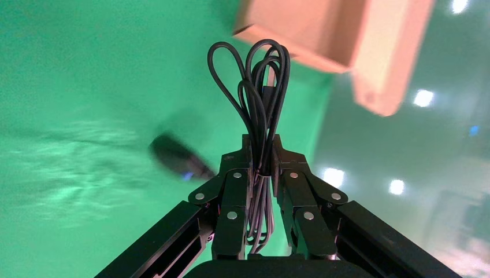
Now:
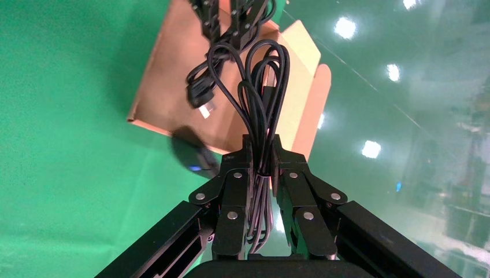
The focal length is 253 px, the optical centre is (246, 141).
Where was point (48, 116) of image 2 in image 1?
[159, 32]
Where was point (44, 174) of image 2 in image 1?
[162, 94]
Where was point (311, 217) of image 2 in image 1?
on the gripper
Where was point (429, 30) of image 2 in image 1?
out of view
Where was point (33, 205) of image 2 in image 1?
[156, 124]
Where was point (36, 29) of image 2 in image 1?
out of view
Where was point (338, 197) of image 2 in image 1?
on the gripper
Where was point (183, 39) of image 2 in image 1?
out of view
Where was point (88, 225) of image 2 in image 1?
[203, 145]
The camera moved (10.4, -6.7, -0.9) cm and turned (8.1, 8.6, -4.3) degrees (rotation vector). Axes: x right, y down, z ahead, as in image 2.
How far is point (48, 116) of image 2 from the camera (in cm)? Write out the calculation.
In image 1: (159, 32)
Lens distortion: small
With the camera's turn undone = (159, 32) rotated by (-8.1, -8.6, 4.3) degrees = (127, 59)
Shift in x = 127 - 48 = 79 px
Pixels from centre = 127 - 246 = -119 px
Depth = (focal length · move right - pixels from centre · move ahead) / shift = (253 · 10.4 - (-119) · (-0.9)) / 79 = (2631.2 - 107.1) / 79 = 2524.1 / 79 = 32.0 cm
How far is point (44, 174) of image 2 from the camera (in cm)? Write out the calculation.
In image 1: (162, 94)
Lens distortion: small
With the camera's turn undone = (162, 94) rotated by (-8.1, -8.6, 4.3) degrees = (122, 121)
Shift in x = 122 - 44 = 78 px
Pixels from centre = 122 - 246 = -124 px
Depth = (focal length · move right - pixels from centre · move ahead) / shift = (253 · 10.4 - (-124) · (-0.9)) / 78 = (2631.2 - 111.6) / 78 = 2519.6 / 78 = 32.3 cm
